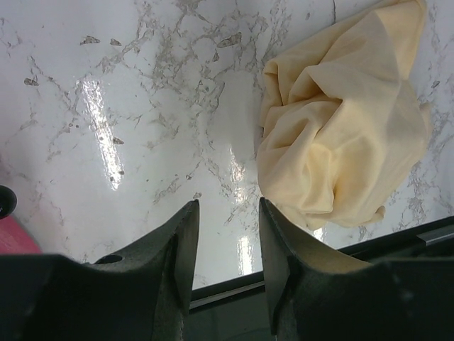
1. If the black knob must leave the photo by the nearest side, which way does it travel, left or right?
Left
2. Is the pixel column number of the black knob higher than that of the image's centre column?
No
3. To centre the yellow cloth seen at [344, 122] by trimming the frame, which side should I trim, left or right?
Left
